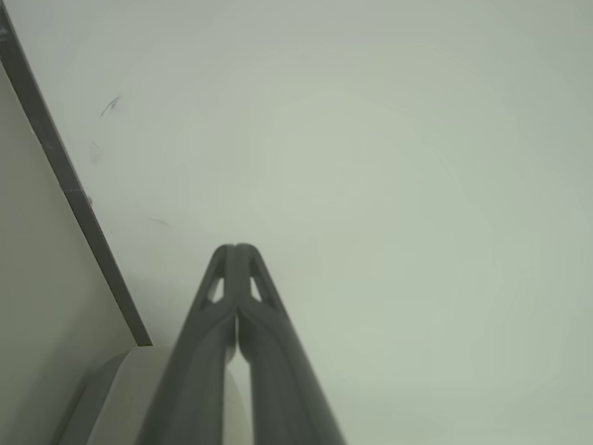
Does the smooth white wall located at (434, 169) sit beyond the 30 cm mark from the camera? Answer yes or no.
yes
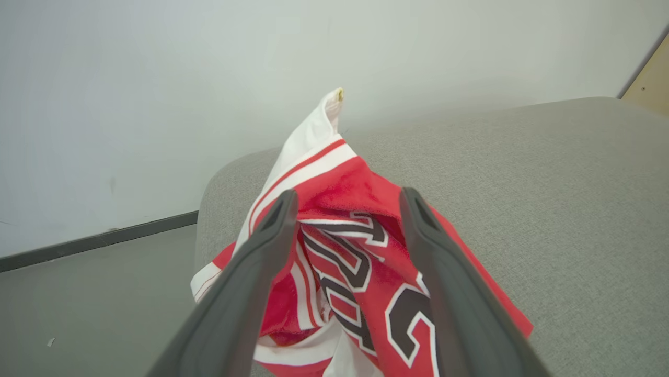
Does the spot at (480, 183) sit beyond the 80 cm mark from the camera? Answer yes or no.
no
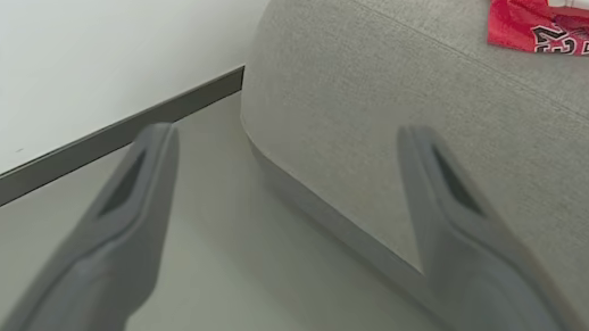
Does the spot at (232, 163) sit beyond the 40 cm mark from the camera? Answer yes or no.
yes
